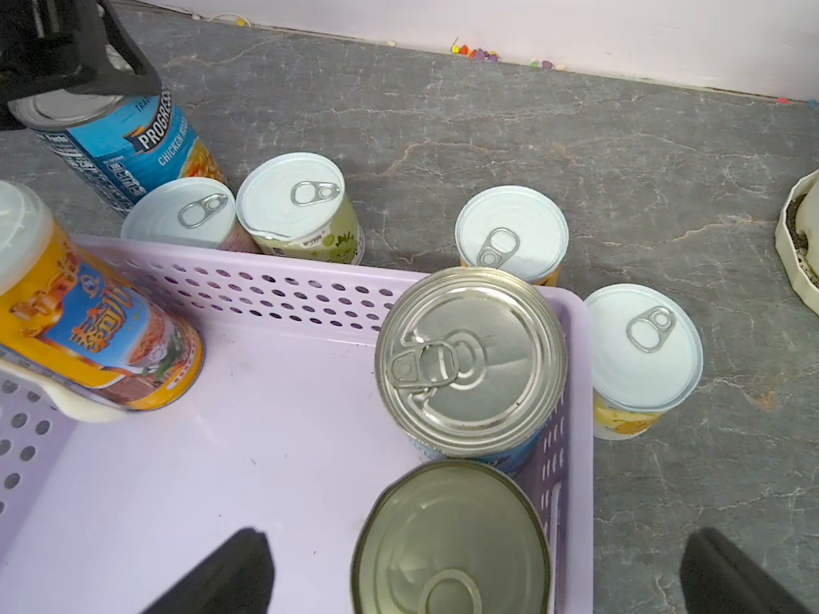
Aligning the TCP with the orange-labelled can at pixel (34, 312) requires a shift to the left.
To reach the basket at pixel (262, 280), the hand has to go left.
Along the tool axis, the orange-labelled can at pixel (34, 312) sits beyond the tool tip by 11.2 cm.
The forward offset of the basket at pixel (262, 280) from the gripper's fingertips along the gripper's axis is 18.1 cm.
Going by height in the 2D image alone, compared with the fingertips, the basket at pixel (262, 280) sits higher.
